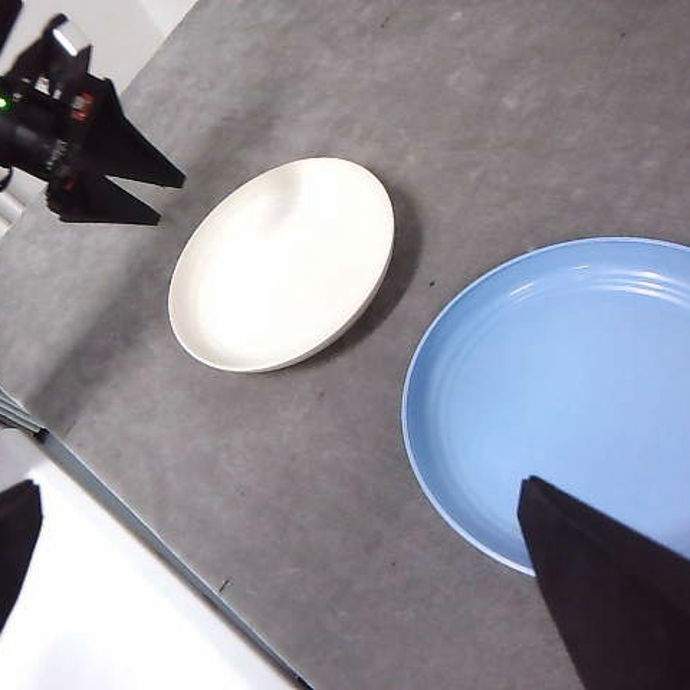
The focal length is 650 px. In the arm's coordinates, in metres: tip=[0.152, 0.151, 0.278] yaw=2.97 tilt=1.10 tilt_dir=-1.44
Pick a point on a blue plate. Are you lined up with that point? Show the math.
Blue plate: pixel (585, 388)
Where the gripper would land if lowered vertically: below the picture
Error right in the picture ≈ 0.051 m
Error up in the picture ≈ 0.148 m
Picture right, in the arm's axes = (cos(yaw), sin(yaw)) = (cos(2.97), sin(2.97)) = (-0.985, 0.171)
Picture up, in the arm's axes = (-sin(yaw), cos(yaw)) = (-0.171, -0.985)
Move = error right × picture right + error up × picture up = 0.051 × (-0.985, 0.171) + 0.148 × (-0.171, -0.985) = (-0.076, -0.137) m
Goal = tip + move = (0.152, 0.151) + (-0.076, -0.137) = (0.076, 0.014) m
Length of the move = √((-0.076)² + (-0.137)²) = 0.157 m
Lined up (within 0.02 m)? 0.157 ≥ 0.02, so no
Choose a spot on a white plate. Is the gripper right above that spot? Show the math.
White plate: pixel (283, 265)
Where the gripper would land if lowered vertically: below the picture
Error right in the picture ≈ -0.133 m
Error up in the picture ≈ 0.319 m
Picture right, in the arm's axes = (cos(yaw), sin(yaw)) = (cos(2.97), sin(2.97)) = (-0.985, 0.171)
Picture up, in the arm's axes = (-sin(yaw), cos(yaw)) = (-0.171, -0.985)
Move = error right × picture right + error up × picture up = -0.133 × (-0.985, 0.171) + 0.319 × (-0.171, -0.985) = (0.076, -0.337) m
Goal = tip + move = (0.152, 0.151) + (0.076, -0.337) = (0.228, -0.186) m
Length of the move = √(0.076² + (-0.337)²) = 0.345 m
Lined up (within 0.02 m)? 0.345 ≥ 0.02, so no
